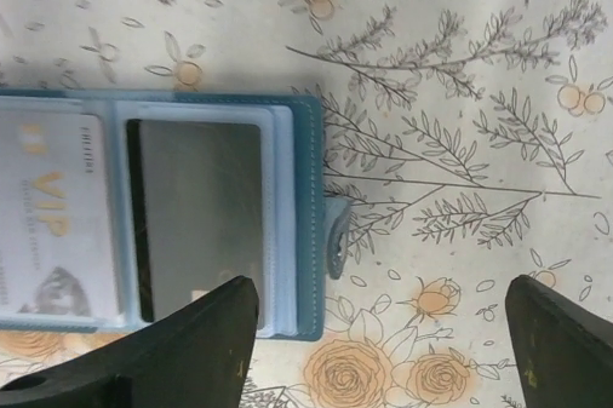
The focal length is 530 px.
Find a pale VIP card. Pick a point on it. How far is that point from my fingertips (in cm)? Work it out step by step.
Where the fingertips would meet: at (381, 288), depth: about 14.9 cm
Pale VIP card: at (30, 162), depth: about 20.2 cm
Forward = object depth - fingertip depth = 20.2 - 14.9 = 5.3 cm
Right of the fingertips: about -13.7 cm
Down from the fingertips: about -4.2 cm
Straight-line distance = sqrt(forward^2 + right^2 + down^2) = sqrt(5.3^2 + (-13.7)^2 + (-4.2)^2) = 15.3 cm
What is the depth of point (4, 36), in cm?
20.2
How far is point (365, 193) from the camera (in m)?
0.216
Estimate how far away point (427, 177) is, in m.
0.214
